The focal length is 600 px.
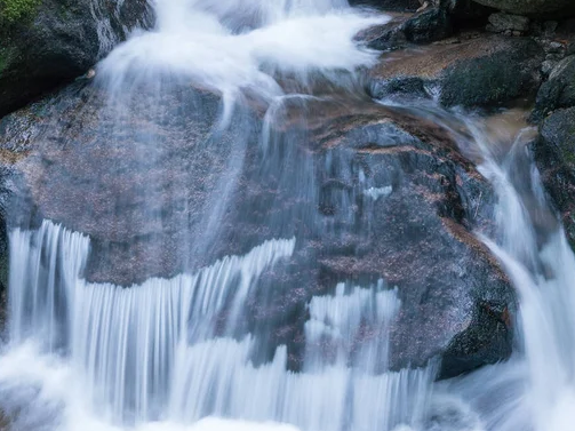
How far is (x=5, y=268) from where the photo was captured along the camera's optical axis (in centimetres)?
528

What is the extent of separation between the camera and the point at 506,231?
468cm

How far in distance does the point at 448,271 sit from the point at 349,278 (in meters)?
0.71

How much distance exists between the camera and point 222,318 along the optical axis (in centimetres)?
451

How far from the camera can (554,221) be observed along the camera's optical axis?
4.79 m

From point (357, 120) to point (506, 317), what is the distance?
213 centimetres

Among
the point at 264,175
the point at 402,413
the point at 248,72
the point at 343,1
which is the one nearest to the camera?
the point at 402,413

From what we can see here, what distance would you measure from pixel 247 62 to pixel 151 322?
3151 millimetres

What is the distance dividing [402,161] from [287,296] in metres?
1.45

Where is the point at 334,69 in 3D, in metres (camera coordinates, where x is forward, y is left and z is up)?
(6.45, -0.50, 1.57)

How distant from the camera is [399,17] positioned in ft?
23.5

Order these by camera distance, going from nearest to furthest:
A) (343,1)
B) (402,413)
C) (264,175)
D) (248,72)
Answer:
(402,413) → (264,175) → (248,72) → (343,1)

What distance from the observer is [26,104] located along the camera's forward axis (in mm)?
5703

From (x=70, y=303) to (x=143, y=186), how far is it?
1.12m

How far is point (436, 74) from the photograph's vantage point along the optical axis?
19.2ft

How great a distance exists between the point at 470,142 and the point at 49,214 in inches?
145

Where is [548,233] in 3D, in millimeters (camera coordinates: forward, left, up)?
(4735, -2052, -145)

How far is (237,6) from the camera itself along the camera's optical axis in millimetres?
7742

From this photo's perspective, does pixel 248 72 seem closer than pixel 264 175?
No

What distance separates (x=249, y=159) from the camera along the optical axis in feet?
16.7

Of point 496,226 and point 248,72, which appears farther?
point 248,72

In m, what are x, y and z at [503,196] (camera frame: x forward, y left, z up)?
(4.83, -1.74, 0.16)

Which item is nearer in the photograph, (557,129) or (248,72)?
(557,129)
